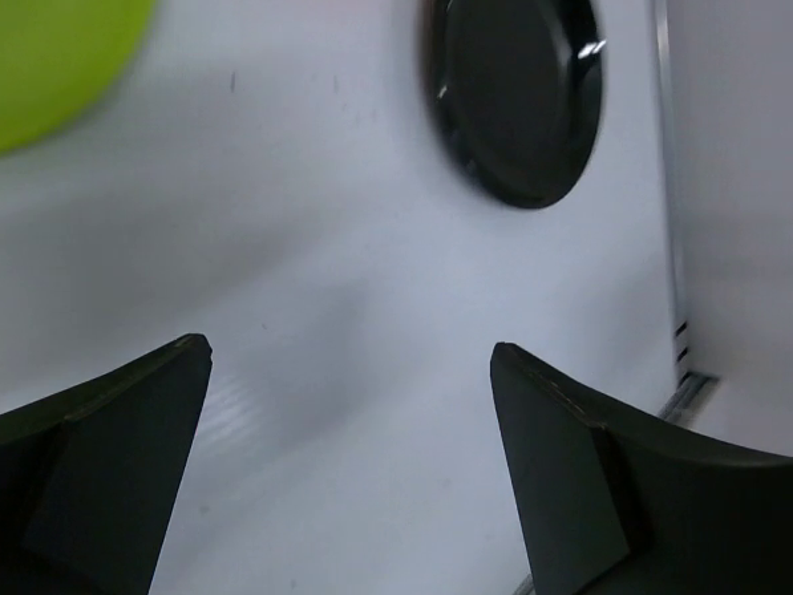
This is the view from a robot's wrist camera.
### Hit the black plate at (517, 47) from its left side, as seen in the image: would it move toward the picture's middle?
no

### If the wrist turned the camera toward the black plate at (517, 47), would it be turning right or left?
right

